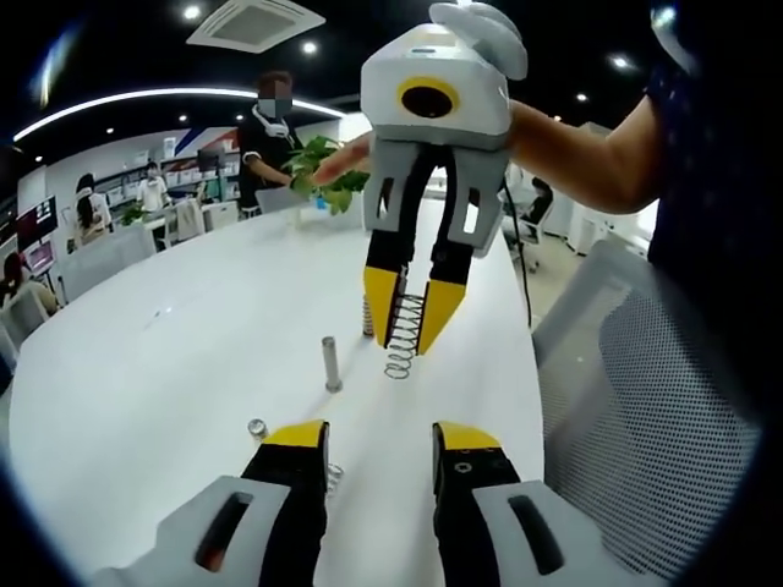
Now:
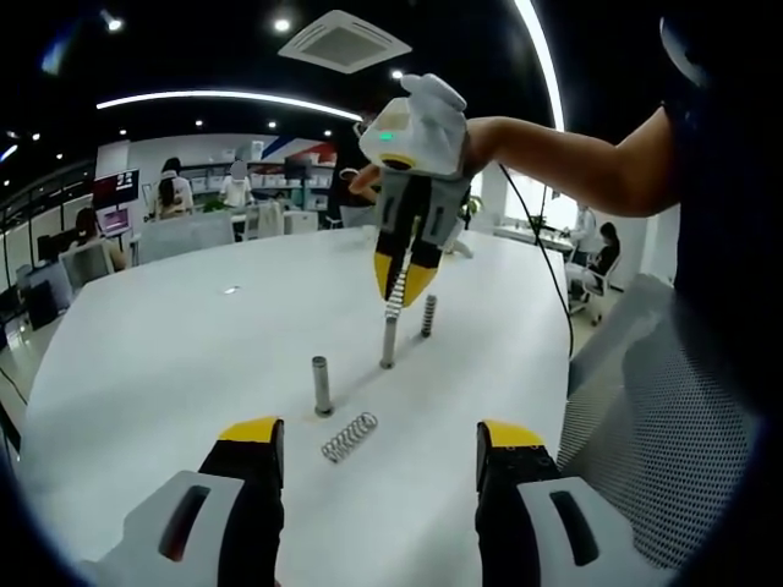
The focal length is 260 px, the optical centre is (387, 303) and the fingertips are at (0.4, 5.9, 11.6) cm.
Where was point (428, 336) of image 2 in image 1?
[372, 338]
